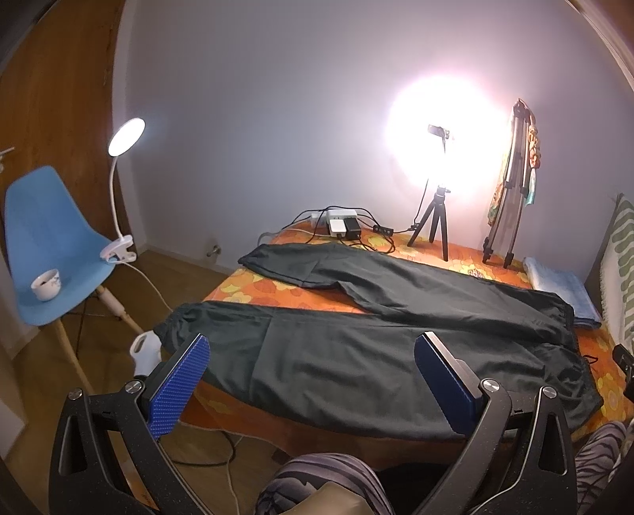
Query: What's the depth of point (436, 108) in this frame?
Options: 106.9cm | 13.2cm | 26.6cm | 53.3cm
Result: 53.3cm
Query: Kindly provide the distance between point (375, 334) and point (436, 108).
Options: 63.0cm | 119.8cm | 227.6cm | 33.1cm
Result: 63.0cm
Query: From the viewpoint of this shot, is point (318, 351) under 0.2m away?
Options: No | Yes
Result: No
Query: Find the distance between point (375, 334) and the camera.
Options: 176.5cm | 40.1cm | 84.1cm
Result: 40.1cm
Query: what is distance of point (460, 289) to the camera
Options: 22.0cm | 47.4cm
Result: 47.4cm
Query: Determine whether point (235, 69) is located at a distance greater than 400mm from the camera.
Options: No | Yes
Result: Yes
